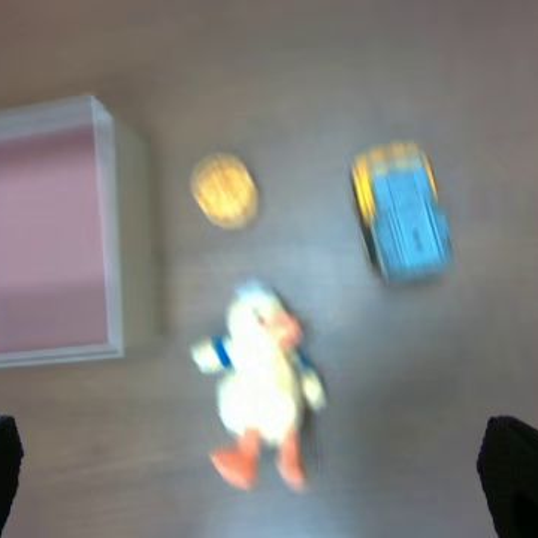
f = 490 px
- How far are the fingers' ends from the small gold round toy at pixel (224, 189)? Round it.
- About 13 in.
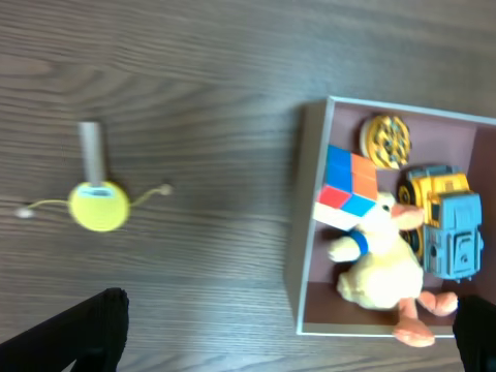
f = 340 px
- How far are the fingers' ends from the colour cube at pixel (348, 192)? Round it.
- About 7 in.
